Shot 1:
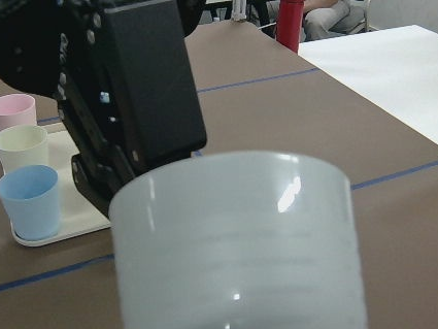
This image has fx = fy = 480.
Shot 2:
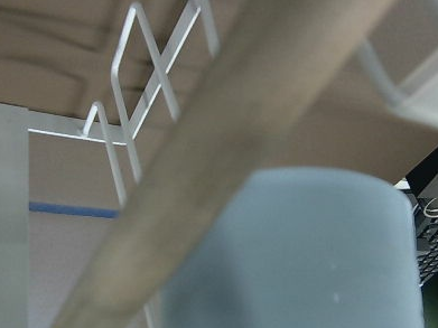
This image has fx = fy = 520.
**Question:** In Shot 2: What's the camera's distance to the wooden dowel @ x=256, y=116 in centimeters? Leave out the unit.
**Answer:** 6.2

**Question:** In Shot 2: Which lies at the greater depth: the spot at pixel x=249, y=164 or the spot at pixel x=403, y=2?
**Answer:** spot at pixel x=403, y=2

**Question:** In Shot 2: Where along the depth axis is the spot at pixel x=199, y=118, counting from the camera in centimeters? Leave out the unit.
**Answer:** 6.5

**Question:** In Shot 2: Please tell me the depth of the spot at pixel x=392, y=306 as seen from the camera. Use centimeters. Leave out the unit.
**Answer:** 10.8

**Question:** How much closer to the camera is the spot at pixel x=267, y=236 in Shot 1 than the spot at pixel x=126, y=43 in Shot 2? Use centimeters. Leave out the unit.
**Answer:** 11.4

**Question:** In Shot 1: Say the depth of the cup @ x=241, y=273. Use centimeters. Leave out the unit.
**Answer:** 14.3

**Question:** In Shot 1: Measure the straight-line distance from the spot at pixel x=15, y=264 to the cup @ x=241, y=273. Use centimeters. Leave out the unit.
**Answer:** 54.0

